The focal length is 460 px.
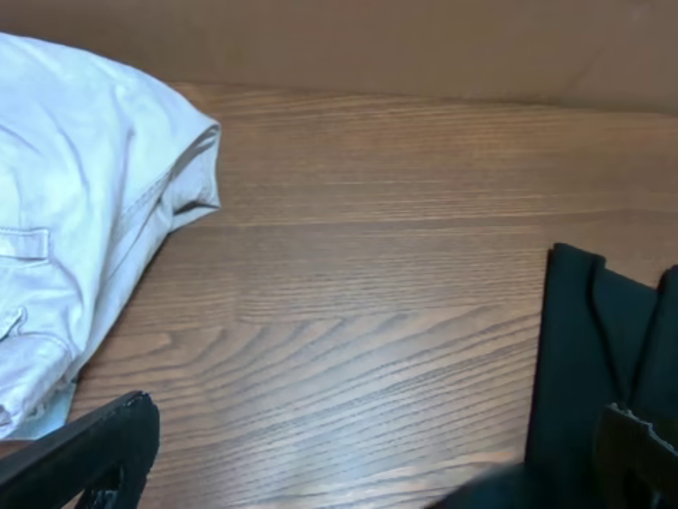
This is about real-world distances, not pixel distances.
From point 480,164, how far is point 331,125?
16.7 cm

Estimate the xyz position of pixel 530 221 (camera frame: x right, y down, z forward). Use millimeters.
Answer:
(201, -35, 465)

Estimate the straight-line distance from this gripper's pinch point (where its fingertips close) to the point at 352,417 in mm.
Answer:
265

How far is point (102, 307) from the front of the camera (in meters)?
0.301

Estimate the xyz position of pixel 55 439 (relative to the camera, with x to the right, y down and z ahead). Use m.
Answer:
(-0.043, 0.028, 0.074)

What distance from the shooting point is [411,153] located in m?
0.478

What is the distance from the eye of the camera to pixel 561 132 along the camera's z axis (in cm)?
54.1

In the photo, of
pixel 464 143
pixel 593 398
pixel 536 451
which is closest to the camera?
pixel 536 451

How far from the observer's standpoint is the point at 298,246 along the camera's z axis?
1.322ft

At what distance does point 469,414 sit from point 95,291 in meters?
0.280

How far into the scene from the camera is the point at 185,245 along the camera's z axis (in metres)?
0.385

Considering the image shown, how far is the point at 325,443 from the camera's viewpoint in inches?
13.13

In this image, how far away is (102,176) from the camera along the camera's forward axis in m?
0.297

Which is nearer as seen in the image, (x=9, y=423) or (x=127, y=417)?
(x=127, y=417)

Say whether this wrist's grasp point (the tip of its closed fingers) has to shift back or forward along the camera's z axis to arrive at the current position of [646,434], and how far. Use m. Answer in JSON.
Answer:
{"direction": "back", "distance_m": 0.021}

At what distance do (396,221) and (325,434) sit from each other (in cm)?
20.0

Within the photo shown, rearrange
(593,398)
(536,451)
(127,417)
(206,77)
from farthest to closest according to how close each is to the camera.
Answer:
(206,77), (593,398), (536,451), (127,417)

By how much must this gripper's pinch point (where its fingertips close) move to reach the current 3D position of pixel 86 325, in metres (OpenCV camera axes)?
(-0.142, 0.004, 0.163)

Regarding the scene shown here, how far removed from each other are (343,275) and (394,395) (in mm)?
109

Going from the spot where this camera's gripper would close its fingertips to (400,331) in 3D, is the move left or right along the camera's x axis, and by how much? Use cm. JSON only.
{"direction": "right", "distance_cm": 4.5}

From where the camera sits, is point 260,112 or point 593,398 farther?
point 260,112

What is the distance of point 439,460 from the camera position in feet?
1.118

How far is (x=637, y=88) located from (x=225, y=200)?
21.04 inches

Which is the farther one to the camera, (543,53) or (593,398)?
(543,53)

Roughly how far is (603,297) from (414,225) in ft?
0.671

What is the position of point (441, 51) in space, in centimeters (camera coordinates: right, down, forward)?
(10.5, -20.7, 46.0)

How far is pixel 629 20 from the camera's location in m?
0.452
